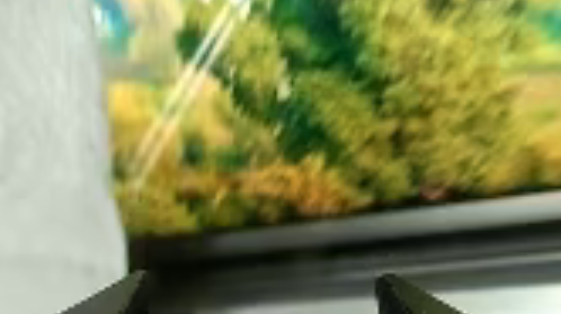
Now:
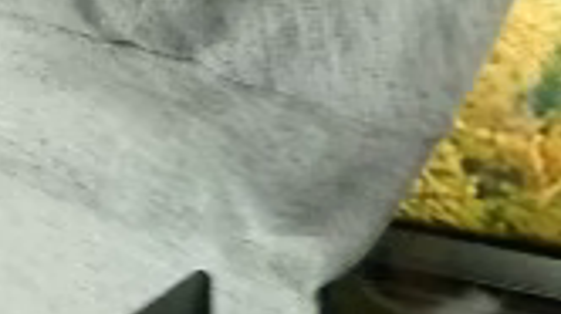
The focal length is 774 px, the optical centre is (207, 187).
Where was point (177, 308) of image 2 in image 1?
on the gripper
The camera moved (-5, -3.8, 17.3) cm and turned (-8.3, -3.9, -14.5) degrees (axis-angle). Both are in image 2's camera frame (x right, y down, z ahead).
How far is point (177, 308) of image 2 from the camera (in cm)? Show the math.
Match in image 1: it moves with the camera, so can't triangulate
Estimated depth ≈ 14.7 cm
